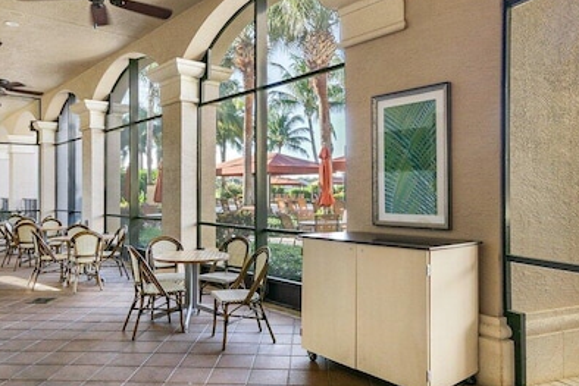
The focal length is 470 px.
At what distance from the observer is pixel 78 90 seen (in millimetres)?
9236

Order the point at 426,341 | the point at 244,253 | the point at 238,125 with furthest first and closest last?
the point at 238,125, the point at 244,253, the point at 426,341

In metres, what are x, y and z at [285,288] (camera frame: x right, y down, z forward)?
(-0.04, 1.06, 5.17)

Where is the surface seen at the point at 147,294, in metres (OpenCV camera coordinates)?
(-1.30, 0.93, 4.25)

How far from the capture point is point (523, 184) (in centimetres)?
314

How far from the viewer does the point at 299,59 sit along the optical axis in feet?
17.2

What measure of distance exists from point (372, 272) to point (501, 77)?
1508mm

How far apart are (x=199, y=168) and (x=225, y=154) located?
1.34ft

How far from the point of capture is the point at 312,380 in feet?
10.5

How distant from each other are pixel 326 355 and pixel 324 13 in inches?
142

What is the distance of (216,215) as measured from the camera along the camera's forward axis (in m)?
6.38

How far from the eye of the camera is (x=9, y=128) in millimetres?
12720

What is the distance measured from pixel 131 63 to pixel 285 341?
624 cm

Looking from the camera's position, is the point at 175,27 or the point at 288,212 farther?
the point at 175,27

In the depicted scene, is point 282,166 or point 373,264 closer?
point 373,264

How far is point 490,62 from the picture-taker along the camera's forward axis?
10.1 ft

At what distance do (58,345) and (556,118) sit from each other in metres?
4.19

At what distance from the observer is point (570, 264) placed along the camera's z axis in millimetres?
2823

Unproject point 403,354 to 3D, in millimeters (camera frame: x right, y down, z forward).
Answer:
(699, 997, 2894)

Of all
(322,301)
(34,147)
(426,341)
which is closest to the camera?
(426,341)

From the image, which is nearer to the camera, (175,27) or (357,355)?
(357,355)

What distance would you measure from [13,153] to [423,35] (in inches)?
468

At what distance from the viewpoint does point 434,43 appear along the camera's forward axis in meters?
3.38
